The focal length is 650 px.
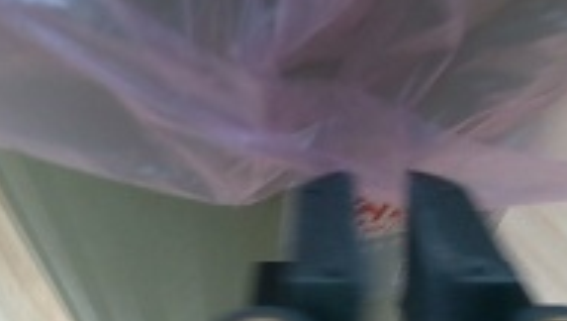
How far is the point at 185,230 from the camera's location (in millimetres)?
143

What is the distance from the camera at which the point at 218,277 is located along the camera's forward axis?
6.28 inches

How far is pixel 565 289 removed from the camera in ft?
0.83

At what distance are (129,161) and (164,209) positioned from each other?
0.086 feet

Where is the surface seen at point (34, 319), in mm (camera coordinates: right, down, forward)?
(-88, 57, 233)

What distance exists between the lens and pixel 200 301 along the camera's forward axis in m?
0.17

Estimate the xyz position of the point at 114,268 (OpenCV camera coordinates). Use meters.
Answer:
(-0.043, 0.028, 0.169)

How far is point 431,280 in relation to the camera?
0.08 m

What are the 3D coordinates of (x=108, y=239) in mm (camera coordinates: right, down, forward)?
(-42, 19, 159)

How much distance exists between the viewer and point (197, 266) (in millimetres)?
157

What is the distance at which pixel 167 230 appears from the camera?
14.5 cm

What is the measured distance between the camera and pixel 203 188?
117mm

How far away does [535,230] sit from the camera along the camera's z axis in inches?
10.83
